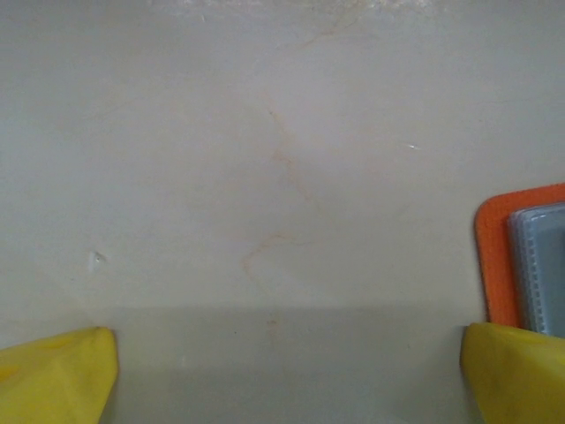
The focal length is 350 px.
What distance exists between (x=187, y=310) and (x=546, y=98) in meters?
0.108

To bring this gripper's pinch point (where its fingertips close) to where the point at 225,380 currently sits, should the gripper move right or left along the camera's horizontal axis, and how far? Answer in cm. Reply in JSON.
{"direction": "left", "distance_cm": 1.7}

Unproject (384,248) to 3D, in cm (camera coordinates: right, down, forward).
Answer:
(2.6, 1.0, 9.0)

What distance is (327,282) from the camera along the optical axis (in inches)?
3.58

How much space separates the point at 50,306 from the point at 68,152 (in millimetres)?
41

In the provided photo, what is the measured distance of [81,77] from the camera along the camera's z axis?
0.089 metres

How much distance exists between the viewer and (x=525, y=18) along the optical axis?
87 millimetres

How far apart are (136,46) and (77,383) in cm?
8.3

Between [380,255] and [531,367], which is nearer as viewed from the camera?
[531,367]

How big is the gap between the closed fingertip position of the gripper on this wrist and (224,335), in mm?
17

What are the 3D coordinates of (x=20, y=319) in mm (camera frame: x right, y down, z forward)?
(-70, 29, 92)

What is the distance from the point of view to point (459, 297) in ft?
0.298

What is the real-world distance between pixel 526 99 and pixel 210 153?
0.082m

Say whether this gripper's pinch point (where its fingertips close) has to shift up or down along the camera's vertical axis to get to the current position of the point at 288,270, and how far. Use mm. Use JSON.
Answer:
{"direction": "up", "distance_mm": 19}

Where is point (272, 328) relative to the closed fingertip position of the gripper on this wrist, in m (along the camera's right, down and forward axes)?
(-0.004, -0.004, -0.002)

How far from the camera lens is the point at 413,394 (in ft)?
0.303

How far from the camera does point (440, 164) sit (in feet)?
0.292

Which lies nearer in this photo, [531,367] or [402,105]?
[531,367]

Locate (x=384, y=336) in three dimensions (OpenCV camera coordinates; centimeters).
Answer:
(2.7, 3.3, 9.2)

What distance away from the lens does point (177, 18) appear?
0.088 metres

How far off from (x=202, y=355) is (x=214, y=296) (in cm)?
1.6

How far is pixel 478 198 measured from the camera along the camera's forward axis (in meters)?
0.089

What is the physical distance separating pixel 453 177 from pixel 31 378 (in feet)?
0.338

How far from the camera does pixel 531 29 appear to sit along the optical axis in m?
0.087

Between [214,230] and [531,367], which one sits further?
[214,230]
